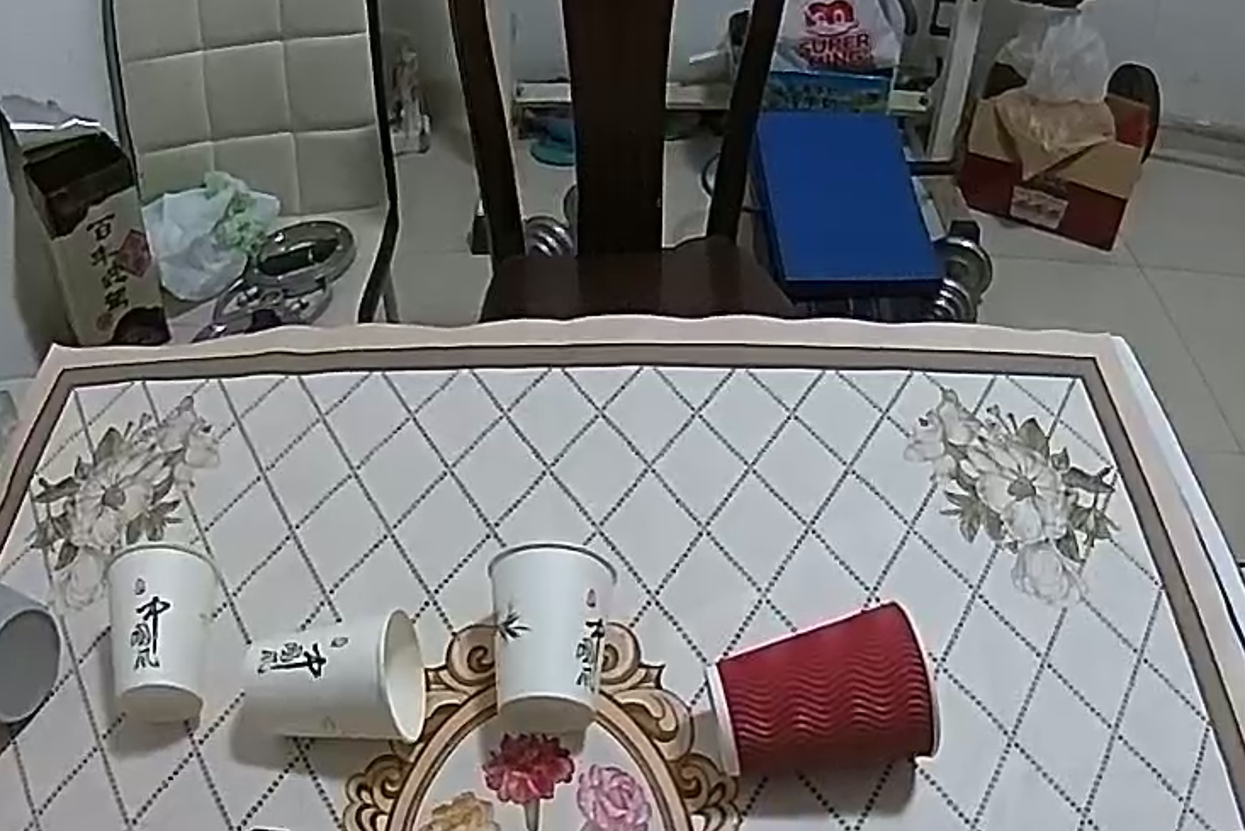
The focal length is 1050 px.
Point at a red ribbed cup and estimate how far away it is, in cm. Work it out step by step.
Pixel: (833, 692)
Endpoints: (722, 724), (930, 674)
Apparent size = sqrt((930 - 722)**2 + (724 - 674)**2) = 214 px
Physical size ~ 10.9 cm
Distance = focal length * physical size / apparent size = 1050 * 10.9 / 214 = 53.5 cm
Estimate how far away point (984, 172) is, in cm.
221.0
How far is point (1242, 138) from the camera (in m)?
2.609
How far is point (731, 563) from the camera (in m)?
0.663
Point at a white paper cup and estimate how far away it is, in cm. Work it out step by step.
Pixel: (549, 592)
Endpoints: (552, 544), (552, 731)
Apparent size = 731 - 544 = 187 px
Physical size ~ 10.1 cm
Distance = focal length * physical size / apparent size = 1050 * 10.1 / 187 = 56.7 cm
